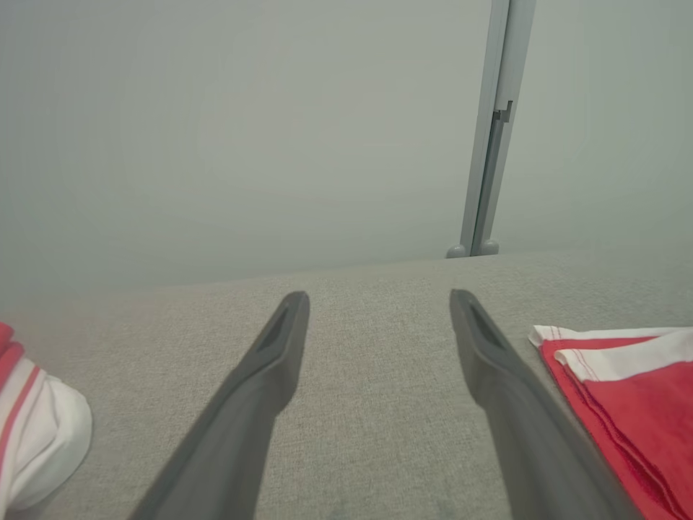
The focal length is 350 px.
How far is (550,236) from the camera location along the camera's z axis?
714 millimetres

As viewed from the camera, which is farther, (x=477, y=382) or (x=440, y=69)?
(x=440, y=69)

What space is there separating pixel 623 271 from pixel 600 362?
0.193 metres

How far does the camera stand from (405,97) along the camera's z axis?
55.3 centimetres

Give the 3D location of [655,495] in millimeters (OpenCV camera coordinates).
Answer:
(143, 110, 139)

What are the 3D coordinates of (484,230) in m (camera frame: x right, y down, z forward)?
(0.279, -0.060, 0.695)

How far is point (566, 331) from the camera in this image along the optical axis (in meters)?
0.242

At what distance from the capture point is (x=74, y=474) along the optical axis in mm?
185

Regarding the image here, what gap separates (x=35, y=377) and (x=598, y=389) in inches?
13.24

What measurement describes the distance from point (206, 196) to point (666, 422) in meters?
0.598

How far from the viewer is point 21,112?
1.615ft

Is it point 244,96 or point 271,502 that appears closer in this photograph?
point 271,502

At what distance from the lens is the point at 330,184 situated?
23.55 inches

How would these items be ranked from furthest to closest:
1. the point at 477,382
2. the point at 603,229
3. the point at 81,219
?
the point at 603,229 > the point at 81,219 > the point at 477,382

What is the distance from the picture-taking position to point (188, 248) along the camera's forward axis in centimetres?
61.4

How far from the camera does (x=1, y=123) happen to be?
0.494 metres

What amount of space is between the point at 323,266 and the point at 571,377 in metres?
0.495

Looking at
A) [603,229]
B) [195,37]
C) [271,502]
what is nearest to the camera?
[271,502]

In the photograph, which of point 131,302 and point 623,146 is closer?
point 131,302

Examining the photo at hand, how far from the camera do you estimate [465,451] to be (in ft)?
0.584

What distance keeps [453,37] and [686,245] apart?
43.4 centimetres

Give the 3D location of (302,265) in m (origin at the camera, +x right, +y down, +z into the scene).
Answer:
(-0.077, 0.010, 0.656)

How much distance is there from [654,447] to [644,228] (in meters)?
0.795
